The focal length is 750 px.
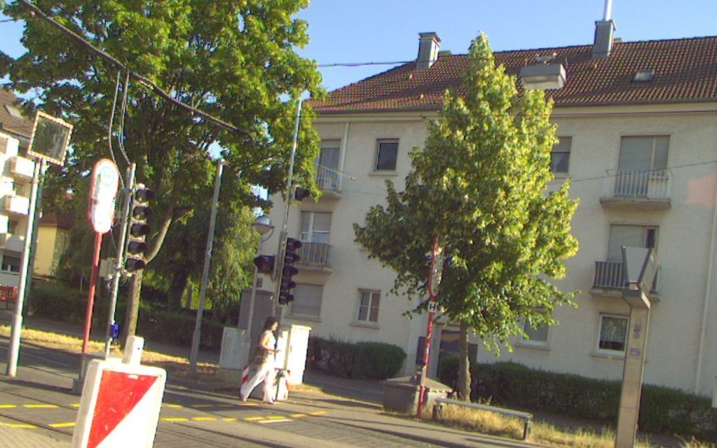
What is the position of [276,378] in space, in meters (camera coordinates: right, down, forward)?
(-1.66, 2.97, 14.60)

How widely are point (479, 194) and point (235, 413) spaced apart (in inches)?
226

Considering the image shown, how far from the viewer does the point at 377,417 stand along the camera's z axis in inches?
565

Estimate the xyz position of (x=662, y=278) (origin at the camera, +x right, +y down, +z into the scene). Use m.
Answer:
(9.75, 1.76, 24.90)

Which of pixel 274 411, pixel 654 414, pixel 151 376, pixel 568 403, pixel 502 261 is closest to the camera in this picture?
pixel 274 411

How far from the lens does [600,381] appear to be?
25039mm

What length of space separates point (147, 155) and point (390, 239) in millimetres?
7328

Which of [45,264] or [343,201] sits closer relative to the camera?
[343,201]

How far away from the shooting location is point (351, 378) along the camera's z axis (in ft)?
80.6

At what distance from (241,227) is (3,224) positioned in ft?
69.9

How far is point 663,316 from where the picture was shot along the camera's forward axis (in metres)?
24.7

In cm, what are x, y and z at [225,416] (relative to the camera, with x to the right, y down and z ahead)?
(-219, 304, 1190)

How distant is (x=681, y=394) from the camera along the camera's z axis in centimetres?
2028

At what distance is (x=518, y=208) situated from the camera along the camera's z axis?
14799mm

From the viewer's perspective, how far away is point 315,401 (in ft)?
51.1

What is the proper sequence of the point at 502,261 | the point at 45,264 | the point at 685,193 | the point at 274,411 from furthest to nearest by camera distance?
the point at 45,264, the point at 685,193, the point at 502,261, the point at 274,411

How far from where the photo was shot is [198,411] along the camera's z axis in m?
12.1

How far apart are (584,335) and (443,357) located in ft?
16.8

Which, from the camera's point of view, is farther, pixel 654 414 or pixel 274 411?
pixel 654 414

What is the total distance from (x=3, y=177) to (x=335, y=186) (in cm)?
3442

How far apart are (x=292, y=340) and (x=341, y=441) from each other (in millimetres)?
7110

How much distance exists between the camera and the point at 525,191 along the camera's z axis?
14.0m

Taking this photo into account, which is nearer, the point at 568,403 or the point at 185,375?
the point at 185,375
